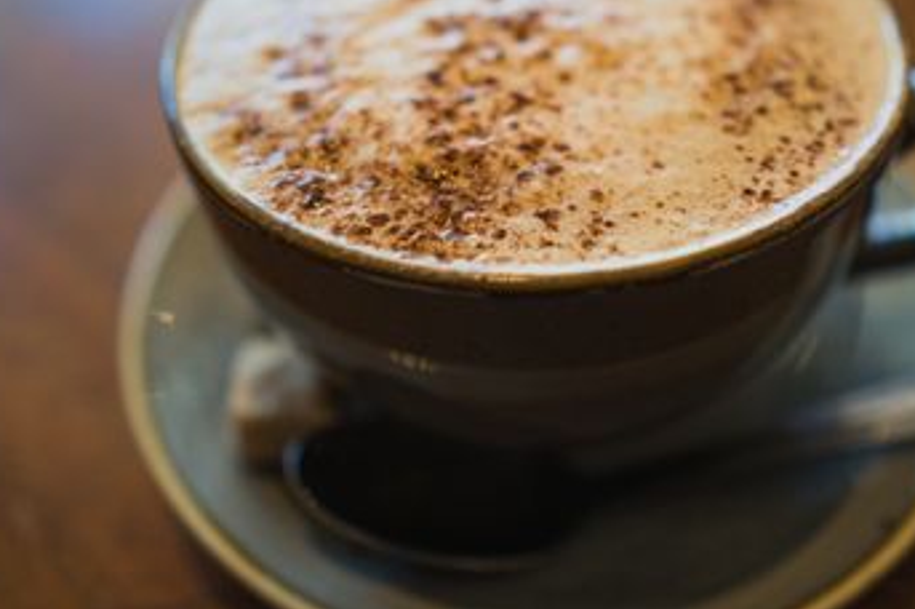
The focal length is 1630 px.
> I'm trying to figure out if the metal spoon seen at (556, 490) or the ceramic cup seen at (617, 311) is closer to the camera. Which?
the ceramic cup
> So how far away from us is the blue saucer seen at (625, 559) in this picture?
25.9 cm
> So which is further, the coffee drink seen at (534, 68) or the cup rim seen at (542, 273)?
the coffee drink
